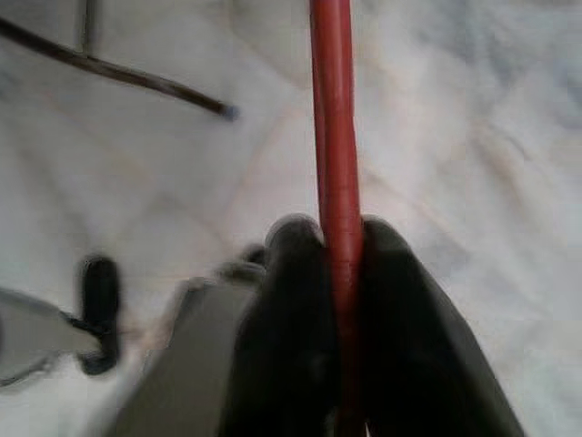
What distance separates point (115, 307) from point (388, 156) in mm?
~526 millimeters
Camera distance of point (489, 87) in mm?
Around 650 millimeters.
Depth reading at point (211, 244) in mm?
Point (211, 244) sits about 618 millimeters away.
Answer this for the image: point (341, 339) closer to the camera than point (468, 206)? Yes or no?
yes
